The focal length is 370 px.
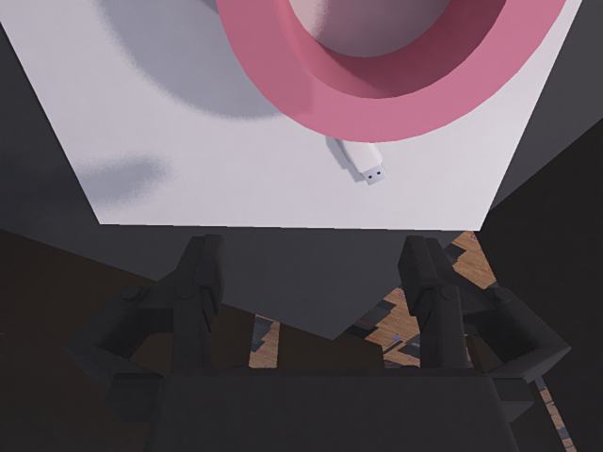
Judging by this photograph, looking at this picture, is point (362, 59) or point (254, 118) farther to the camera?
point (254, 118)

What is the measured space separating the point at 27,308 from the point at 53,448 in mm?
173

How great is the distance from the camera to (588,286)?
1.685 ft

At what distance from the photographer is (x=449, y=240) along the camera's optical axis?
261 millimetres

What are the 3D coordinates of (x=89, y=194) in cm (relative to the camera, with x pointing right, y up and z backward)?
(-13.7, 2.0, -23.8)

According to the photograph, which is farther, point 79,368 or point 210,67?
point 79,368

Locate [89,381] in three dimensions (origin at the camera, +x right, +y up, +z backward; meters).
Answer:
(-0.259, -0.190, -0.450)

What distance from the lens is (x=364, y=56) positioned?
17.7 cm

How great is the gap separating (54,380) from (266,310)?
11.86 inches

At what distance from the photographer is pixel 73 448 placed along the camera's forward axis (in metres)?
0.402

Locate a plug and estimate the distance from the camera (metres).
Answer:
(365, 160), 0.206 metres

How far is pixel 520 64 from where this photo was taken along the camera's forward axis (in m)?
0.132

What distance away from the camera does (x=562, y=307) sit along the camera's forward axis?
533 mm

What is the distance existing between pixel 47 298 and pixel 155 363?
0.165m

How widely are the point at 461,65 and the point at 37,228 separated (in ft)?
0.935

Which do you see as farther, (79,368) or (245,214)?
(79,368)

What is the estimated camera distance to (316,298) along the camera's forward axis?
31.1 centimetres

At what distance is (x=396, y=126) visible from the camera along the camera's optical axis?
149 millimetres
